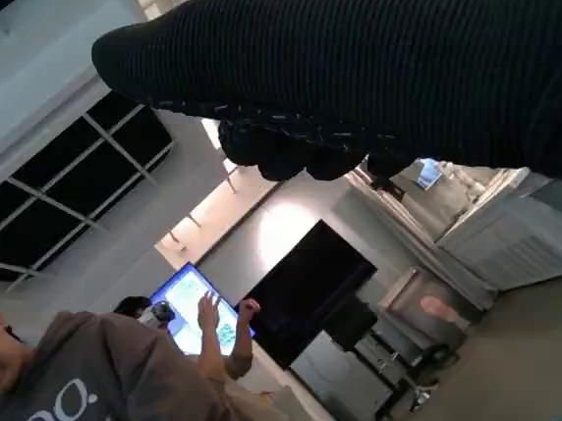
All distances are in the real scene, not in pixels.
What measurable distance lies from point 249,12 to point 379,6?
23mm

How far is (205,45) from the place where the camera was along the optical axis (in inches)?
2.87

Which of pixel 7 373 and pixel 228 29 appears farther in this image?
pixel 7 373

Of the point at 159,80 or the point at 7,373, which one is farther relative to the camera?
the point at 7,373

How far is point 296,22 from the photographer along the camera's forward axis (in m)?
0.065

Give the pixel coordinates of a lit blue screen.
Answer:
(193,309)

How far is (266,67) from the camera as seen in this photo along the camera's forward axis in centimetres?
6.8

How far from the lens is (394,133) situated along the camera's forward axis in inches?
2.53

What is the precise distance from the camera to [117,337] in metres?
0.654

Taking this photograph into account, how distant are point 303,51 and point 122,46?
0.043 m

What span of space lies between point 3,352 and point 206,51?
730 mm

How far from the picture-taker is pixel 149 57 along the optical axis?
8.0 cm

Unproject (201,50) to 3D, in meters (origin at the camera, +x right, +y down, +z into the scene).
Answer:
(-0.015, -0.030, 0.074)

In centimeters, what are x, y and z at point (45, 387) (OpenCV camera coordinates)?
(-36.9, 27.7, 61.3)

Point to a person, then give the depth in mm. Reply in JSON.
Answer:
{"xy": [78, 395], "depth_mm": 597}

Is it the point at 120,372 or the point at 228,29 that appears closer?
the point at 228,29

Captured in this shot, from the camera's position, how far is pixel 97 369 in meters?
0.614

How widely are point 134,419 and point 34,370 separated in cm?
19.9

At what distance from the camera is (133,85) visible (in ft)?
0.280
